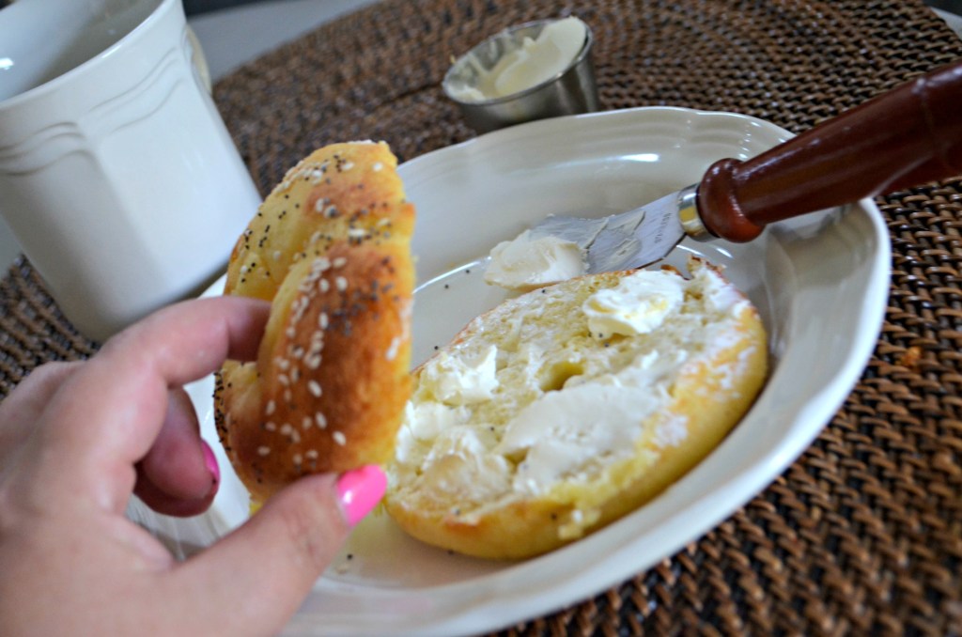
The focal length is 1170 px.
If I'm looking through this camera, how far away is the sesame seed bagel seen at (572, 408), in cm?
28.6
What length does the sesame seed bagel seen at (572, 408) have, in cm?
10.4
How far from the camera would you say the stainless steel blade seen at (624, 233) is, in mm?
356
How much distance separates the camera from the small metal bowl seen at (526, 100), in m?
0.407
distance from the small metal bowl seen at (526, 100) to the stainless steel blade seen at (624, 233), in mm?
76
